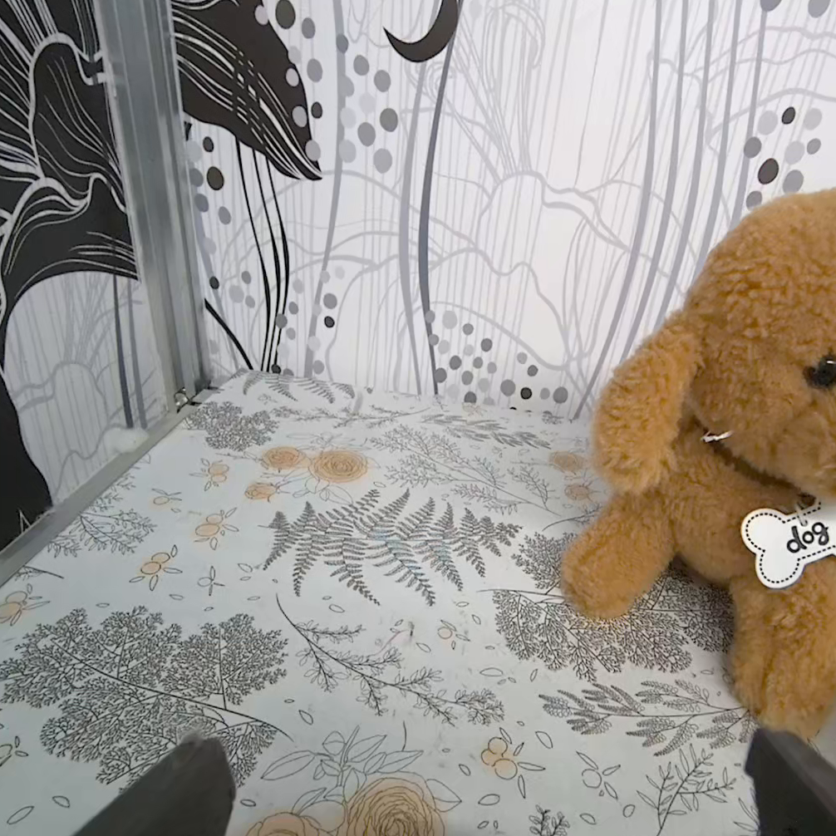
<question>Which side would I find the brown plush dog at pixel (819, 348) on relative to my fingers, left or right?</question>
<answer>Right.</answer>
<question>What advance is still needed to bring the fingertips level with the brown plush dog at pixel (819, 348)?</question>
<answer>Roughly 15 centimeters ahead of the tips.</answer>
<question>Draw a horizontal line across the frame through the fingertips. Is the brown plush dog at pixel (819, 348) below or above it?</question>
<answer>The brown plush dog at pixel (819, 348) appears above the fingertips in the frame.</answer>
